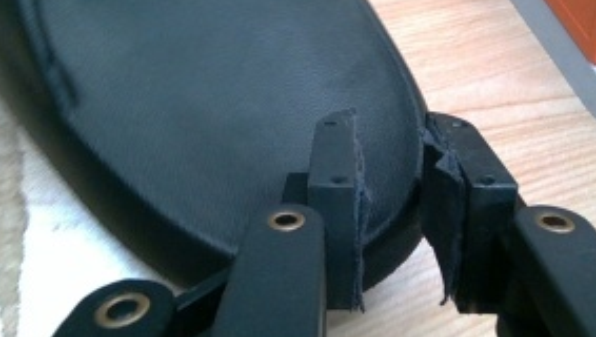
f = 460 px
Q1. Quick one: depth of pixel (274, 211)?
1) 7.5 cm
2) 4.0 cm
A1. 1)

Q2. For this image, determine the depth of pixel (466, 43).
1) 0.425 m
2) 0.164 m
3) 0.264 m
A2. 2)

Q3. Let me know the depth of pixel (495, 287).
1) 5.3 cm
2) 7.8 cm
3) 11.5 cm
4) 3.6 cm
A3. 2)

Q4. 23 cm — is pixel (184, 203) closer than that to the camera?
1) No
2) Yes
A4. 2)

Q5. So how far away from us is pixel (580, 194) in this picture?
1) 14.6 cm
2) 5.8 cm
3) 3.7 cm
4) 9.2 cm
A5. 1)

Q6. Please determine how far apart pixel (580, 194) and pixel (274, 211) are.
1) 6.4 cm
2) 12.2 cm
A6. 2)

